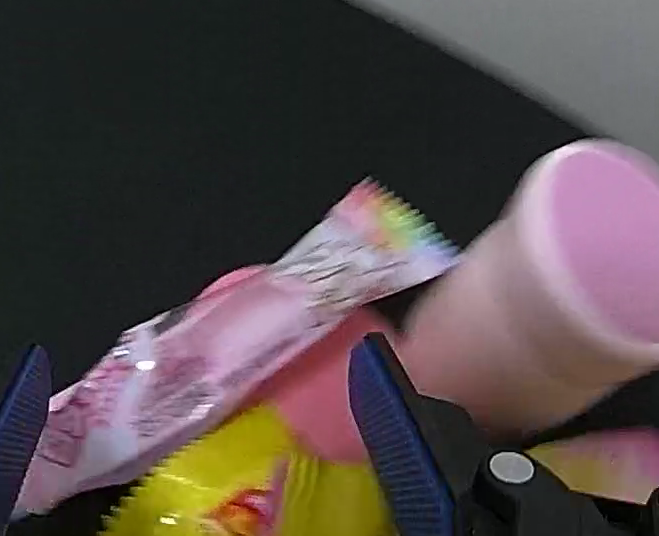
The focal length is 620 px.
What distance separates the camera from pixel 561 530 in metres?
0.071

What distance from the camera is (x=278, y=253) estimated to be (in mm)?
165

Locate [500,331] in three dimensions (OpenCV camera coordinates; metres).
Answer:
(0.035, 0.013, 0.122)

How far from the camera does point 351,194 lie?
0.178 metres

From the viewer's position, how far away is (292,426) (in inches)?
5.62

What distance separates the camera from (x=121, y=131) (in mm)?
170

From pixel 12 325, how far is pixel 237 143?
0.084m

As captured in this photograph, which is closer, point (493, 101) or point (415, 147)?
point (415, 147)

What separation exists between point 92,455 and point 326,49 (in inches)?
6.09

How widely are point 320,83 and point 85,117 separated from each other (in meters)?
0.077

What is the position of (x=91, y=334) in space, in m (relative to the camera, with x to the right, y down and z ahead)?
(-0.057, 0.017, 0.142)

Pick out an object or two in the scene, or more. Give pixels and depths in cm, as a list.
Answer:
- cup (581, 285): 10.3 cm
- long pink-and-white wrapper (241, 325): 13.0 cm

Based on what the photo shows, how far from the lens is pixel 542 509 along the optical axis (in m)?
0.075

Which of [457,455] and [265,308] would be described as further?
[265,308]

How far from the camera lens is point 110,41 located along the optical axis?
185 mm

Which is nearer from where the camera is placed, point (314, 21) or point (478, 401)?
point (478, 401)

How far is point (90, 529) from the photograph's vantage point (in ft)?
0.390

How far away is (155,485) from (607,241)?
10.1 centimetres
